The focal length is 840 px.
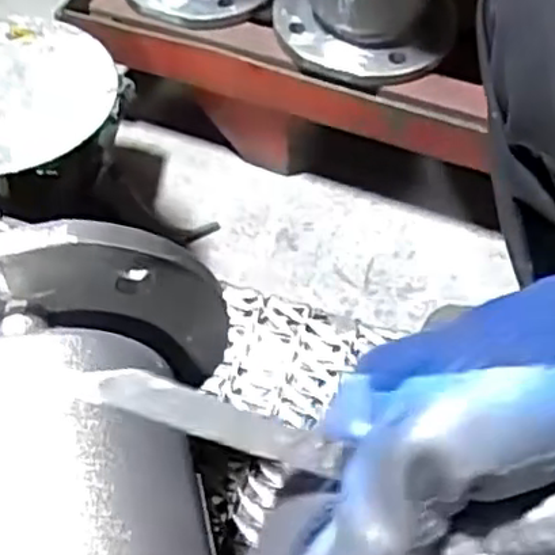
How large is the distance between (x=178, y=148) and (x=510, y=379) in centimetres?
73.1

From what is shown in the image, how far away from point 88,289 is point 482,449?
206 mm

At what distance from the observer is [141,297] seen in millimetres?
375

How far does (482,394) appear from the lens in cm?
20.5

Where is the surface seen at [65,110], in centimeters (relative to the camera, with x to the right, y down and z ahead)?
(-15.1, -11.9, 58.7)

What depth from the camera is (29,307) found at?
0.353 metres

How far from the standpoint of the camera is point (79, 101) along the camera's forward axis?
0.596 m

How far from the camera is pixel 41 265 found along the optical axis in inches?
13.24

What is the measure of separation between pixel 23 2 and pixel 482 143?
0.597 m

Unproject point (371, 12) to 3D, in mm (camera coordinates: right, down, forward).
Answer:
(87, -245, 769)

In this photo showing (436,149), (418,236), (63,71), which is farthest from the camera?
(418,236)

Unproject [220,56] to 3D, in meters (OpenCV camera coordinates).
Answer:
(-0.053, -0.207, 0.775)

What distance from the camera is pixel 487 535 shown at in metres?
0.217

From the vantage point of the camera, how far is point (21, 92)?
23.36 inches

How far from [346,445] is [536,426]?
0.058m

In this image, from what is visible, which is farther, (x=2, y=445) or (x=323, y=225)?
(x=323, y=225)

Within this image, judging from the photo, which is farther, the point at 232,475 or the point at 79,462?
the point at 232,475

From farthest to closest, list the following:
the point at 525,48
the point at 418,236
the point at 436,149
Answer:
1. the point at 418,236
2. the point at 436,149
3. the point at 525,48

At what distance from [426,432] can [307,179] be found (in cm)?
68.9

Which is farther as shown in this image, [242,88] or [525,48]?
[242,88]

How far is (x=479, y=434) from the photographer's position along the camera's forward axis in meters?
0.202

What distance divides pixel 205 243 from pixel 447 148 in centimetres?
24.9

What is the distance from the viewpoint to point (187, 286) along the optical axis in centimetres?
37.5
